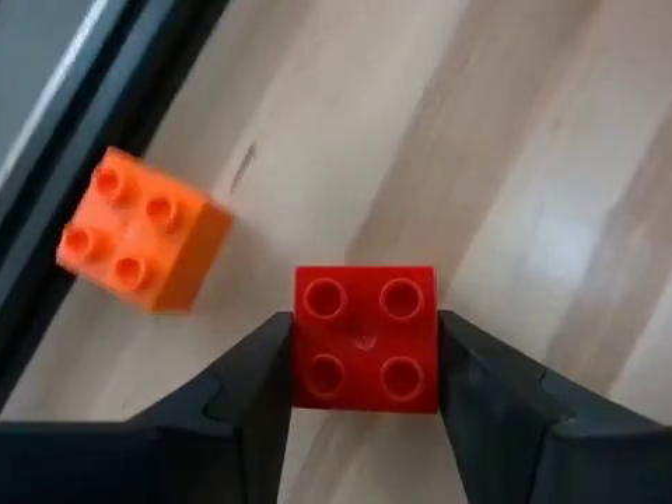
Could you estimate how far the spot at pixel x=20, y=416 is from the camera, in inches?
5.1 inches
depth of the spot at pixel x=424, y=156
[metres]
0.120 metres
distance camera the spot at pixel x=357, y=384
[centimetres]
9.3 centimetres
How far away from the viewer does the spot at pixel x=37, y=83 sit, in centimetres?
14.0 centimetres
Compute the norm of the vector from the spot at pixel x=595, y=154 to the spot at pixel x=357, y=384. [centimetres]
8.1 centimetres
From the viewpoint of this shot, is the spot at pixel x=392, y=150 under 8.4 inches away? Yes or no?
yes
